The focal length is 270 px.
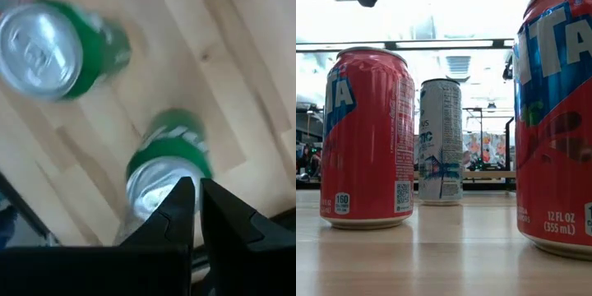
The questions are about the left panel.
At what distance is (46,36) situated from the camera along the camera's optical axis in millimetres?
162

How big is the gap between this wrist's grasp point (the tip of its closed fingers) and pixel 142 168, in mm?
80

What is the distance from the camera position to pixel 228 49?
10.04 inches

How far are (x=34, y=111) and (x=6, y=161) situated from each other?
0.270 feet

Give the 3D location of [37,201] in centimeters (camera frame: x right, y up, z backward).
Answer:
(-14.4, -7.1, -36.7)

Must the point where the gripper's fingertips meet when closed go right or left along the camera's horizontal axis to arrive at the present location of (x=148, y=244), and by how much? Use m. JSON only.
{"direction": "left", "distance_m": 0.023}

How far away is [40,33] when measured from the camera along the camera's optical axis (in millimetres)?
162

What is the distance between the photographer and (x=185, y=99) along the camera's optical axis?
28.1cm

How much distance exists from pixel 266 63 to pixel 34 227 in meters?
0.36

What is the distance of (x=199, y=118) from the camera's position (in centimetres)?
28.5

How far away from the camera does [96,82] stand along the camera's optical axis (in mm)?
191

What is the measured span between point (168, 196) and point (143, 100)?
0.712ft

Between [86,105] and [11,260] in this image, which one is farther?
[86,105]

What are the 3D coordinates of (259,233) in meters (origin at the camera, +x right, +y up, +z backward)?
(0.026, -0.020, -0.060)

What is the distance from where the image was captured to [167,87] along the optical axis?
0.28 meters

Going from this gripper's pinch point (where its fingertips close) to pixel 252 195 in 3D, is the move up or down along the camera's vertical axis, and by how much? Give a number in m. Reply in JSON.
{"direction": "down", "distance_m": 0.039}

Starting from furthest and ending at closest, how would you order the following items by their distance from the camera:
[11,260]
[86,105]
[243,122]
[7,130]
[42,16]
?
[7,130], [86,105], [243,122], [42,16], [11,260]

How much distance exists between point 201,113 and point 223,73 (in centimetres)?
4.6

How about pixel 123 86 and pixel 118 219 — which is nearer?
pixel 123 86

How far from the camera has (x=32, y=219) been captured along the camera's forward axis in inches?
14.89

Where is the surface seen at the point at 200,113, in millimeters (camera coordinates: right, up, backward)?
(57, 38, -283)

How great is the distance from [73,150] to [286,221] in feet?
0.88

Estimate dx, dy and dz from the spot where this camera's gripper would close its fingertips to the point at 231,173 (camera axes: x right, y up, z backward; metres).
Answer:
(0.075, -0.012, -0.195)

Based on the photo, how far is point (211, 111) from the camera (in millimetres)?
280

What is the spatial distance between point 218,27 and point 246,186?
17.8cm

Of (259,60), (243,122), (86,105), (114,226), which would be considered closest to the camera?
(259,60)

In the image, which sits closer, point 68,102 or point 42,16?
point 42,16
